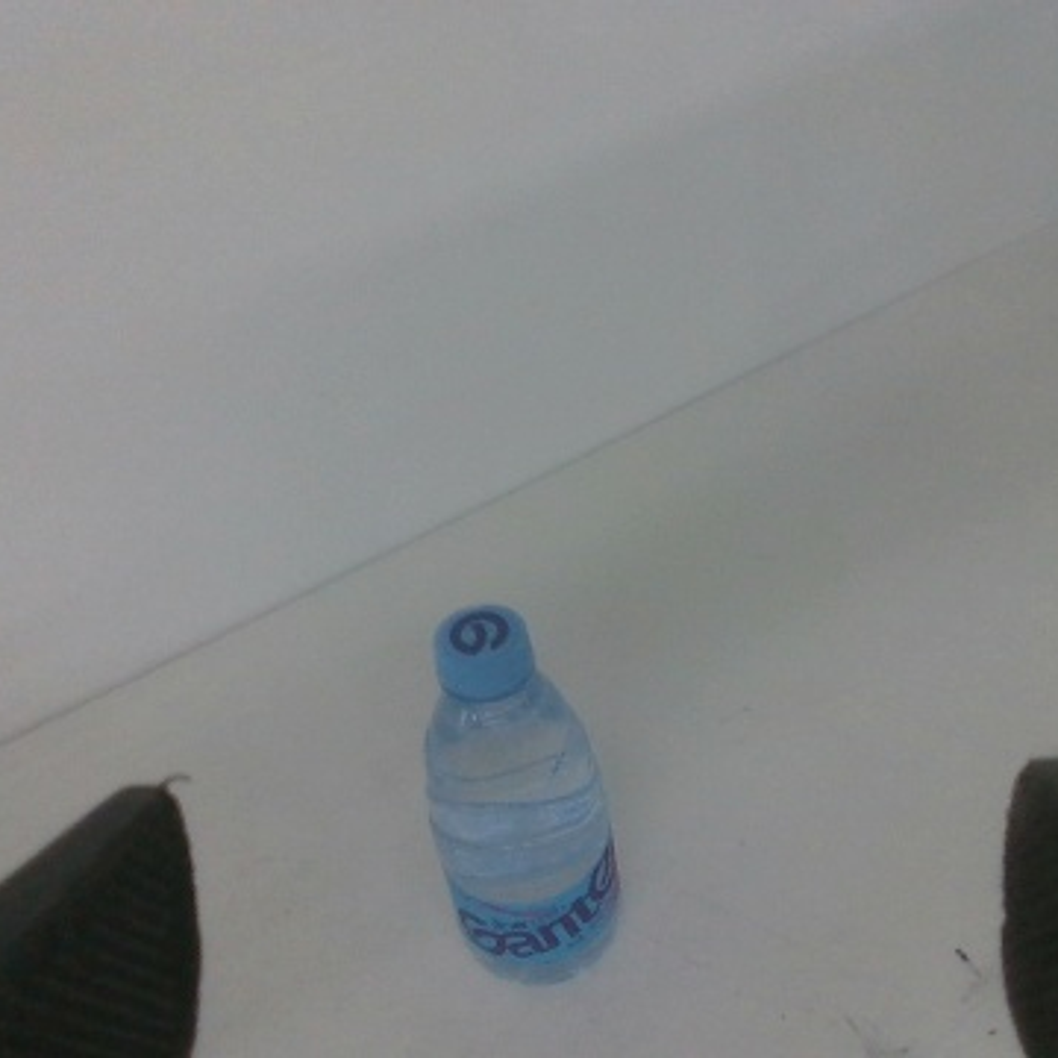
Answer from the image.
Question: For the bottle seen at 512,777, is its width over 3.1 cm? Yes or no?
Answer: Yes.

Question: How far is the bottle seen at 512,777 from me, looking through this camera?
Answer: 42.5 cm.

